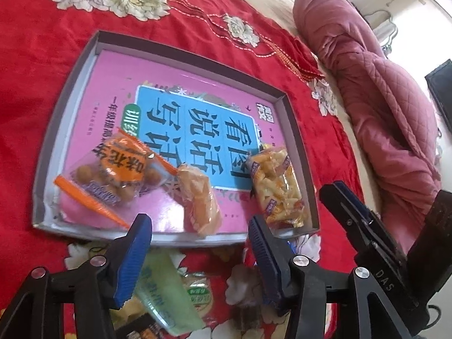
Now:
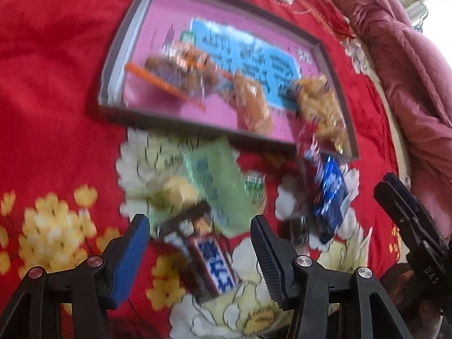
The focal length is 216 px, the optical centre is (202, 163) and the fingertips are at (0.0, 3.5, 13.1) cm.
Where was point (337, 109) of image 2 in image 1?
[296, 184]
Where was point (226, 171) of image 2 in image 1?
[169, 279]
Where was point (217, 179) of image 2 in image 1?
[160, 287]
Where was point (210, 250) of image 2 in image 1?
out of view
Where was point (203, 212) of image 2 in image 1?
[148, 325]
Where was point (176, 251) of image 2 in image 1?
out of view
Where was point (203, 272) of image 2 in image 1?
out of view
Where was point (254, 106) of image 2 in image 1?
[200, 205]
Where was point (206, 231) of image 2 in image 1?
out of view
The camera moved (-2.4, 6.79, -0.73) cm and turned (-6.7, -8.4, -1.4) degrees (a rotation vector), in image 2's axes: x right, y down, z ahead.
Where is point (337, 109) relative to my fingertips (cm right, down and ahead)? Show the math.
Match in image 1: (296, 184)
Lens distortion: too large to triangulate
Estimated depth ≈ 20.8 cm
Right of the camera ≈ 15.5 cm
Down from the camera ≈ -6.1 cm
From the fingertips = (right, down, depth) - fingertips = (15.5, -6.1, 20.8) - (0.0, 3.5, 13.1) = (15.5, -9.6, 7.7) cm
Would the fingertips close on that exact spot? no
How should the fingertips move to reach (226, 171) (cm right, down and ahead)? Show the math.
Match in image 1: (169, 279)
Lens distortion: too large to triangulate
Estimated depth ≈ 17.1 cm
Right of the camera = (x - centre x) × depth / focal length = (226 - 202) × 17.1 / 216 = 1.9 cm
Down from the camera = (y - centre y) × depth / focal length = (171 - 163) × 17.1 / 216 = 0.6 cm
From the fingertips = (right, down, depth) - fingertips = (1.9, 0.6, 17.1) - (0.0, 3.5, 13.1) = (1.9, -2.9, 4.0) cm
Would the fingertips close on that exact spot? no
